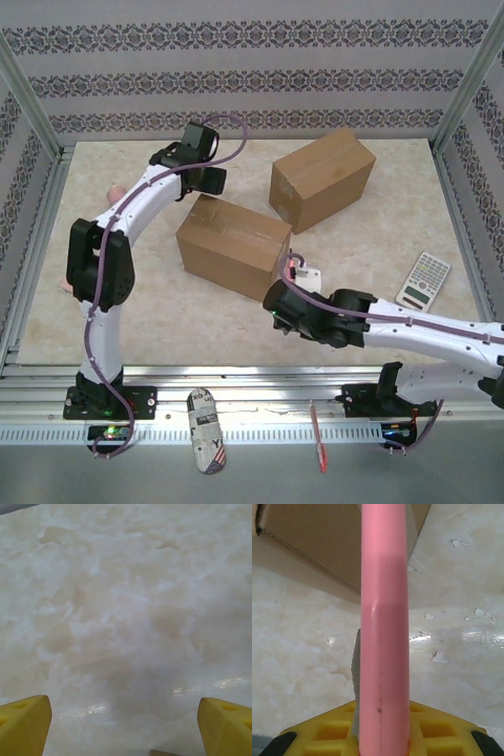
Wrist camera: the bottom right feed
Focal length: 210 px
distance from camera to point (326, 526)? Tell me briefly.
Answer: 8.9 centimetres, roughly.
whether point (350, 559) is farther from the viewer than the pink cutter located at (384, 609)
Answer: Yep.
Please report the distance between the lens and point (298, 526). Answer in a sentence.
Answer: I'd say 7.9 centimetres.
I want to know how far point (452, 540) is from the camera. Tell me briefly.
Answer: About 20.8 centimetres.
Along the viewing direction, how far away is point (430, 601)? Answer in a sentence.
Answer: I'd estimate 21.0 centimetres.
So which is further, point (320, 629) or point (443, 516)? Answer in a sentence.
Answer: Point (320, 629) is further.
